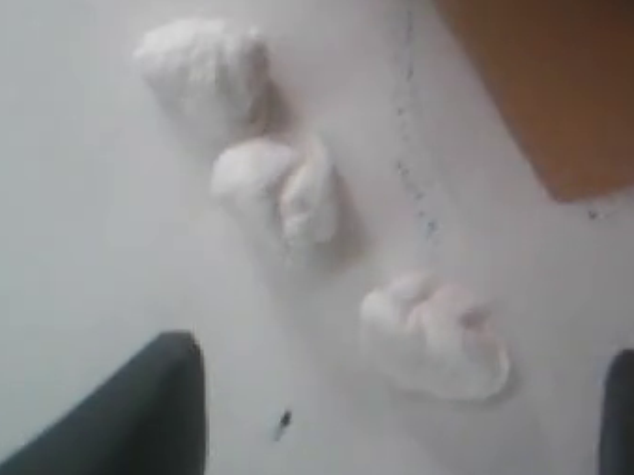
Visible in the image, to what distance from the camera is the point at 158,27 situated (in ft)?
0.550

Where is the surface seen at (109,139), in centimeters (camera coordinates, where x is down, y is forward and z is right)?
(-1.8, 16.8, -3.7)

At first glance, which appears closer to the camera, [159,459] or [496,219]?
[159,459]

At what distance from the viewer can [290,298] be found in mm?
169

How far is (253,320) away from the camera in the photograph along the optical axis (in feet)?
0.554

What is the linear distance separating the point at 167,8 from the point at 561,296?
0.295 ft

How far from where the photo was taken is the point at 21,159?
6.59 inches

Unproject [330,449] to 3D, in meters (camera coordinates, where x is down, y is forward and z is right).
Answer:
(0.038, 0.170, 0.003)

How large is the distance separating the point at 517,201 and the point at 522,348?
0.028 meters

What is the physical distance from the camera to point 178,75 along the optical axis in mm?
161

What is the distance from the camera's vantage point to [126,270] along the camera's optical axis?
0.551 feet

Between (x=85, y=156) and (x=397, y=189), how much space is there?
0.183ft

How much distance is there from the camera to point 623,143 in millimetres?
153

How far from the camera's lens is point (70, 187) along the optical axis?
16.8 cm

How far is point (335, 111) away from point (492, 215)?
0.035m

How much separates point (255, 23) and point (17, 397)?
77 mm

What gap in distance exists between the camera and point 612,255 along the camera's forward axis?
0.171 m

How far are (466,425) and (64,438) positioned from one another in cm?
9.5

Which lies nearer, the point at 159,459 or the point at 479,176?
the point at 159,459

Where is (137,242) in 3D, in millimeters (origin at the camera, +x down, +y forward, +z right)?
(1, 168, -31)

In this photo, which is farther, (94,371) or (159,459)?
(94,371)
